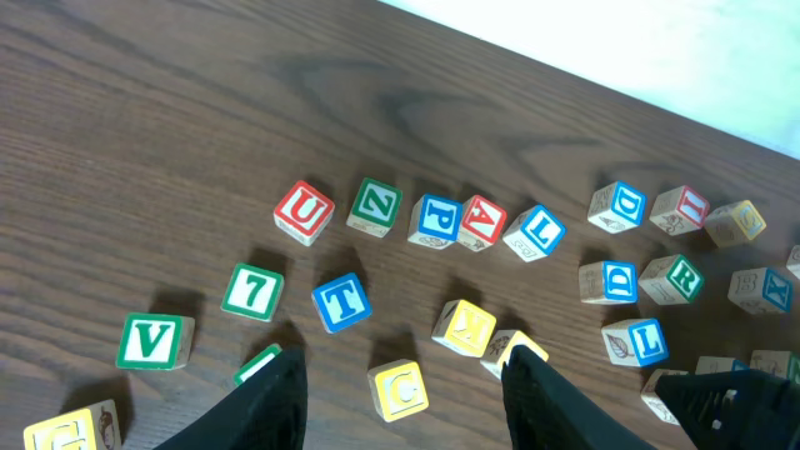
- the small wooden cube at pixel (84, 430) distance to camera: 21 cm
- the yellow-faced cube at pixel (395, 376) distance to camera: 26 cm
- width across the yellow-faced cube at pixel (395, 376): 3 cm
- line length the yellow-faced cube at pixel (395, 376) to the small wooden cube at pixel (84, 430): 17 cm
